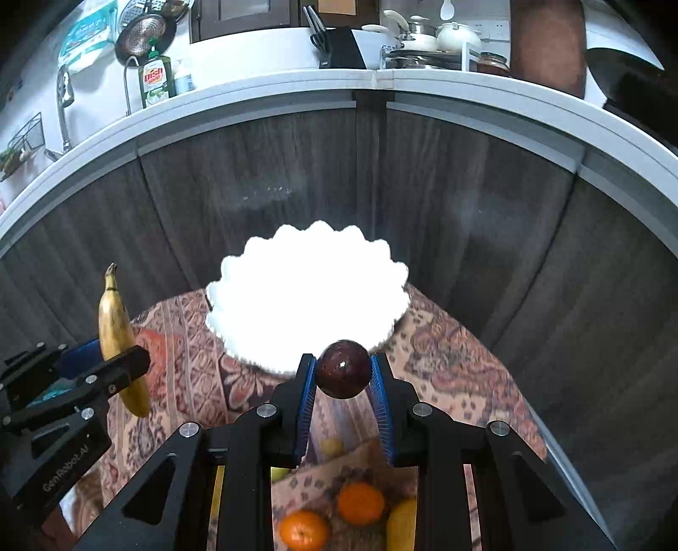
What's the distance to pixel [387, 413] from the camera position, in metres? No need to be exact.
0.08 metres
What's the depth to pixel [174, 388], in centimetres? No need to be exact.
30 centimetres
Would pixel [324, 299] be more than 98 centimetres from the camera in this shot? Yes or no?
no
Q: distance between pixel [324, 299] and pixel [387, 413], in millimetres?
332 millimetres
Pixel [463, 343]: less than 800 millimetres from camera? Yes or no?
yes
